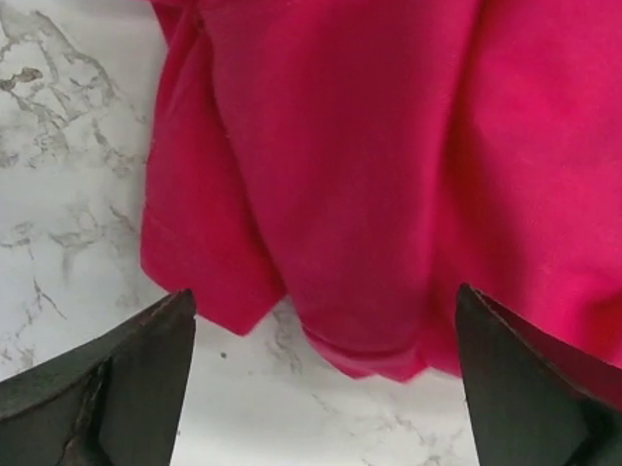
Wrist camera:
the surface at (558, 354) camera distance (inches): 3.8
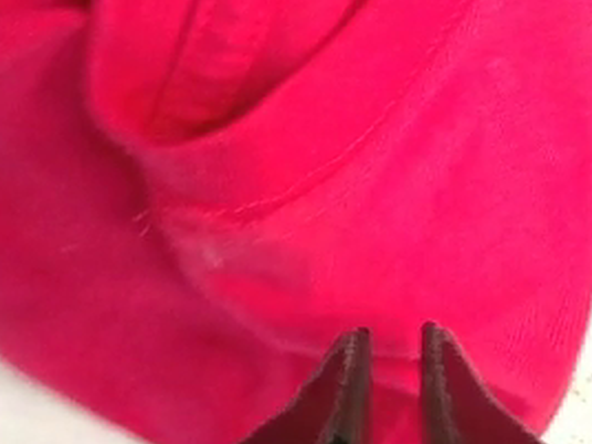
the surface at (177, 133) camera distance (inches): 6.3
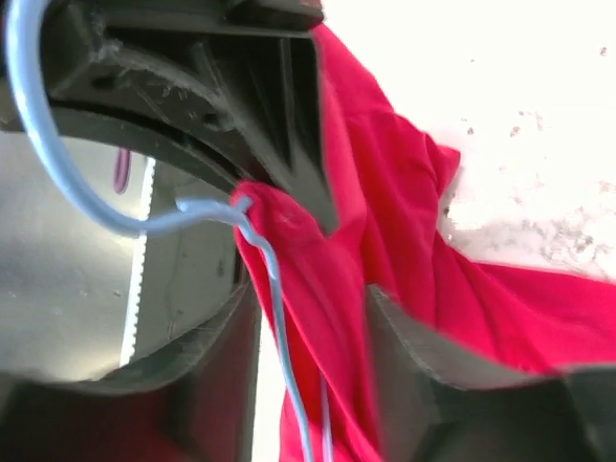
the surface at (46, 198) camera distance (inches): 20.8
